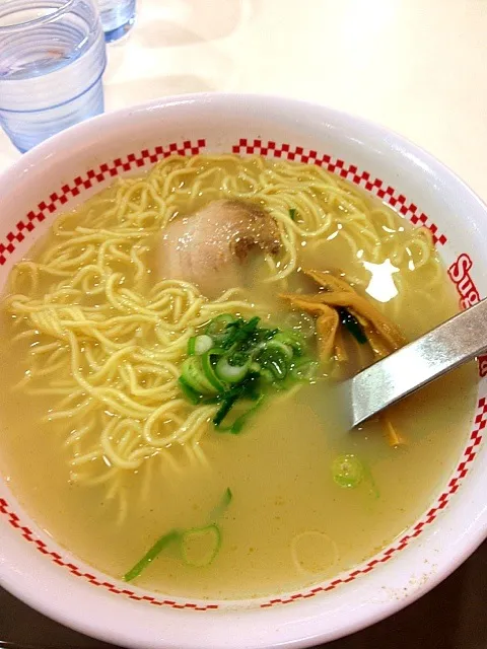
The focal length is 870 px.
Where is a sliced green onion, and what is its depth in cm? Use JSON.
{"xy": [152, 554], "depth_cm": 29.9}
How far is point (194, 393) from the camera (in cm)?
33.5
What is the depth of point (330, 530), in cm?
30.4
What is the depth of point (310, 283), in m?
0.366
